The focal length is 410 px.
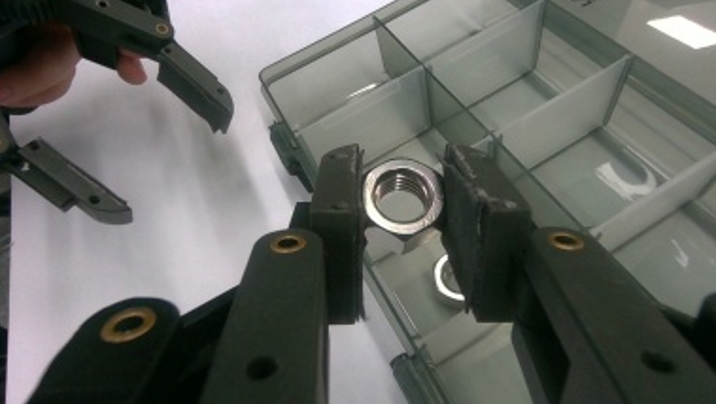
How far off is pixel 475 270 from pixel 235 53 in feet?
0.84

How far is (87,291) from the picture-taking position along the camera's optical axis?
211mm

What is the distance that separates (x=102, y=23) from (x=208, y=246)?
0.349 feet

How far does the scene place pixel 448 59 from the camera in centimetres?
17.8

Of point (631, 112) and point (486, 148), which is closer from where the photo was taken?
point (486, 148)

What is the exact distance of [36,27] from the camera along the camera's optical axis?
0.620ft

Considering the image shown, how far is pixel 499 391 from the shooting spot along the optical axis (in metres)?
0.14

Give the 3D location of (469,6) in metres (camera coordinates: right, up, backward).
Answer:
(0.061, 0.107, -0.219)

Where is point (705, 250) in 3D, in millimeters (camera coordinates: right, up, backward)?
(131, -18, -149)

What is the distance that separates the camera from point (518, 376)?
0.14m

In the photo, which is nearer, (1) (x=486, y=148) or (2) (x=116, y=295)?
(1) (x=486, y=148)

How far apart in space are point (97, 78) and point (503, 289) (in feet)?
1.11

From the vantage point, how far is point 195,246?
208 millimetres

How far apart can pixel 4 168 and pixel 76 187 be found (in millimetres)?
24

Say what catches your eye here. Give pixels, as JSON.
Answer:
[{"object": "large steel nut", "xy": [401, 197]}]

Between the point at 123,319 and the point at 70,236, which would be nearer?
the point at 123,319

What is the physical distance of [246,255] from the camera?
0.648 feet

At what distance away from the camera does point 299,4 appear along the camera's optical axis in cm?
29.5
